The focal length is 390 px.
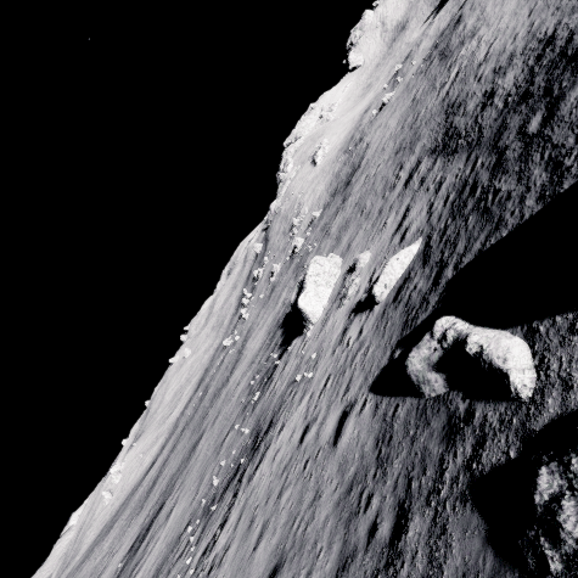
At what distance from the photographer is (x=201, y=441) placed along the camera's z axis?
39.9 m

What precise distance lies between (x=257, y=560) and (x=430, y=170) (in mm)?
19483

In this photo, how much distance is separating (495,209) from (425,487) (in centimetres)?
798

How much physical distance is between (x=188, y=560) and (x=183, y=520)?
288 inches

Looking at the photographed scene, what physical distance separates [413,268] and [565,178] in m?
6.95

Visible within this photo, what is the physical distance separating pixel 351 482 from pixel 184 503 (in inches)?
928

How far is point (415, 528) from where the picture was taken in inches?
286

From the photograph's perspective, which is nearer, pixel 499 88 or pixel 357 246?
pixel 499 88

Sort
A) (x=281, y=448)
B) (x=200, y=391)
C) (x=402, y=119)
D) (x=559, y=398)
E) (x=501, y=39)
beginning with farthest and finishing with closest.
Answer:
1. (x=200, y=391)
2. (x=402, y=119)
3. (x=501, y=39)
4. (x=281, y=448)
5. (x=559, y=398)

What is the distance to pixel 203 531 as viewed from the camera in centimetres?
2095

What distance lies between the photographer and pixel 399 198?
23810 millimetres

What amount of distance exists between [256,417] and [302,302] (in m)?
7.77

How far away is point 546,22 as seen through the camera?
1646 centimetres

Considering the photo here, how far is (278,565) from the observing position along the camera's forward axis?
38.8ft

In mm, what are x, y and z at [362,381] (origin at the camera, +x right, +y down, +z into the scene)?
(2646, 3253, 13714)

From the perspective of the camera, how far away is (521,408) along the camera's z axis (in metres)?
6.24

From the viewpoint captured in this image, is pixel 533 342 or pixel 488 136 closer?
pixel 533 342

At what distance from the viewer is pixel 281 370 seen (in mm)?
26098

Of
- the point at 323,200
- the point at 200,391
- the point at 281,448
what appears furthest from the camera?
the point at 200,391

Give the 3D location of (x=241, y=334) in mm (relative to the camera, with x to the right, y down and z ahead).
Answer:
(-7842, 7665, 68930)

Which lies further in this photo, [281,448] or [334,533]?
[281,448]

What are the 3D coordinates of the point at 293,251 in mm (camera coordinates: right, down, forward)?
(1179, -6772, 68720)

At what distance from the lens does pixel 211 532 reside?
1970cm
